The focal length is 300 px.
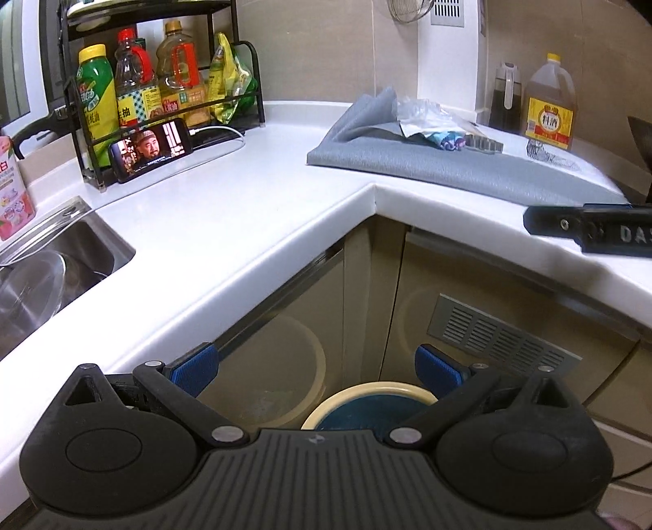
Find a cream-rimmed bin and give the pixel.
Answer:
[366,401]

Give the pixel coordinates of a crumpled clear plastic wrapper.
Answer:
(423, 118)

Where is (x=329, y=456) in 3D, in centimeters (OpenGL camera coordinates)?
(0.2, -3.7, -5.3)

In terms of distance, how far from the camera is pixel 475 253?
320mm

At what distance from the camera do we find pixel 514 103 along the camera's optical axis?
1.699ft

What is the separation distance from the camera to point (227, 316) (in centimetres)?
21.9

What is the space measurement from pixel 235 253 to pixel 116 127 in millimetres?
418

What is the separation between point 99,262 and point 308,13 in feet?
1.907

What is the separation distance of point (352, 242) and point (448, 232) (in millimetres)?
116

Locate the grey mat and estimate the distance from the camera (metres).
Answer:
[407,162], 0.343 metres

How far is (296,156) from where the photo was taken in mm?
435

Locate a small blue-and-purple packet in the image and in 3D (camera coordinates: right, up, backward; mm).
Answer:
(448,143), at (211, 214, -435)

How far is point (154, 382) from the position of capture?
8.1cm

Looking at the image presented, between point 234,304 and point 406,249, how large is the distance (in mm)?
242

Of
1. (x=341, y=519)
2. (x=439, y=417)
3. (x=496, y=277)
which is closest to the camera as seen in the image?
(x=341, y=519)

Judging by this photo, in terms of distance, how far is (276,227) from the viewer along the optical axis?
0.883 feet

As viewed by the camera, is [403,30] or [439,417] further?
[403,30]

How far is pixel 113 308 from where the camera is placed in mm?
192

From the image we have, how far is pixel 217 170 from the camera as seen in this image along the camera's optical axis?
1.364 ft

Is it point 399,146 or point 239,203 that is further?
point 399,146

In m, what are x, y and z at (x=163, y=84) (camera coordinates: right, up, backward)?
(-0.310, 0.374, -0.455)
